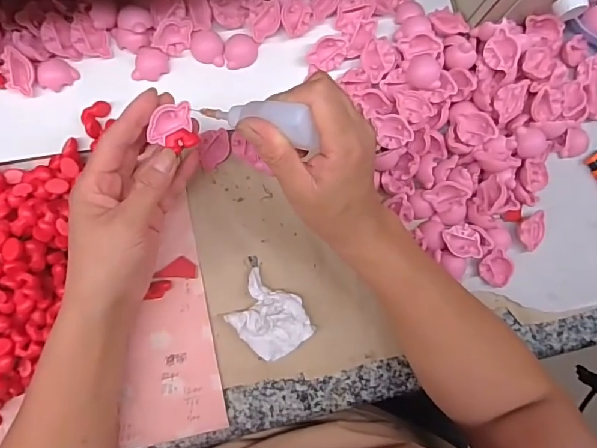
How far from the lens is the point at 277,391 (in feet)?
1.274

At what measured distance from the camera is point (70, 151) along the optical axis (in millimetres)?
372

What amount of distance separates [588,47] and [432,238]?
0.842 ft

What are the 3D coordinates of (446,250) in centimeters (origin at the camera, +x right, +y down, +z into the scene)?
(13.1, 2.4, 40.1)

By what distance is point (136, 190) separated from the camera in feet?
1.004

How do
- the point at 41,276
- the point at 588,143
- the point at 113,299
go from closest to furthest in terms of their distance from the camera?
the point at 113,299 → the point at 41,276 → the point at 588,143

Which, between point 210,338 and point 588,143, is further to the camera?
point 588,143

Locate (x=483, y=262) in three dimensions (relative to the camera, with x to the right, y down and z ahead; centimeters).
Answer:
(16.6, 3.4, 40.8)

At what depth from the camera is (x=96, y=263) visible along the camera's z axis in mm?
295

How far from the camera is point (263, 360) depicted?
1.263ft

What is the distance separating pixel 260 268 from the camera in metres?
0.399

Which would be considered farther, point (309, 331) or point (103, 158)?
point (309, 331)

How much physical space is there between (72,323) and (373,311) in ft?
0.788

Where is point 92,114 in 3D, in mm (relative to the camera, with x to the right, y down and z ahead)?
(-169, -90, 374)

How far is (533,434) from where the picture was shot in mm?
321

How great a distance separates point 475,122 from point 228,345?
29.0cm

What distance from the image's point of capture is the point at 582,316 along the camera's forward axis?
42.3 cm

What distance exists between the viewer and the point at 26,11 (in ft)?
1.215

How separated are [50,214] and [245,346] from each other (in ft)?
0.617

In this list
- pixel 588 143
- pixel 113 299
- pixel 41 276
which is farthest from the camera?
pixel 588 143

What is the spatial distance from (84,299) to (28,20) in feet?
0.794

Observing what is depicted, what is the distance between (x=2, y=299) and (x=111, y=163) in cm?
13.6

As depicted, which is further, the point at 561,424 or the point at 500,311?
the point at 500,311
